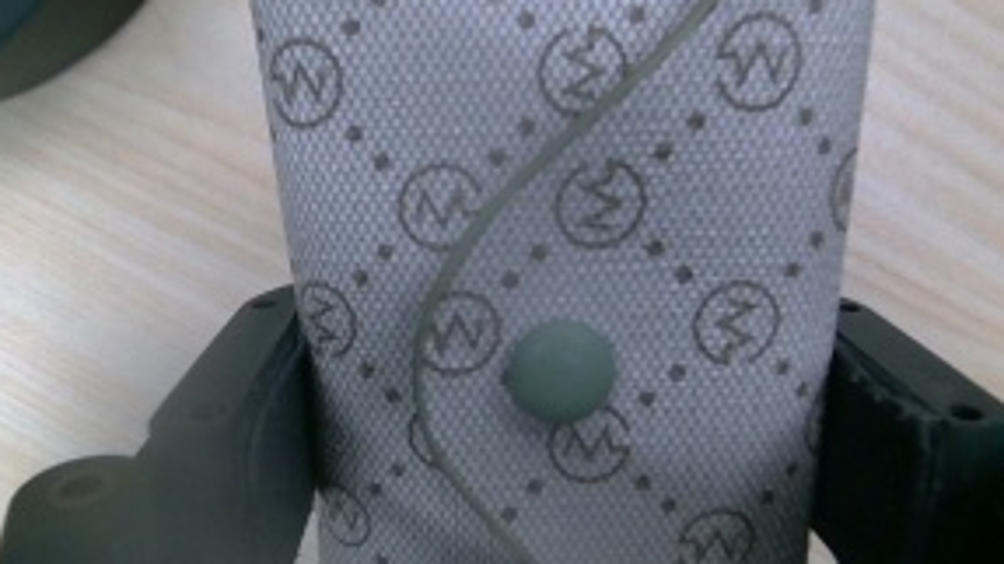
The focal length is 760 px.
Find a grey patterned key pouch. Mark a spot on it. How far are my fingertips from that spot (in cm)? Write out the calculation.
Where the fingertips would meet: at (538, 334), depth ≈ 11.2 cm
Grey patterned key pouch: at (564, 82), depth ≈ 6.9 cm
Ahead = object depth − fingertip depth = 6.9 − 11.2 = -4.3 cm
Right of the fingertips ≈ -0.1 cm
Down from the fingertips ≈ -2.5 cm
Distance = √(ahead² + right² + down²) = √((-4.3)² + (-0.1)² + (-2.5)²) = 5.0 cm
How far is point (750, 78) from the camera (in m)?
0.067
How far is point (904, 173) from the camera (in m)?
0.155
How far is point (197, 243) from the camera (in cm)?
16.4
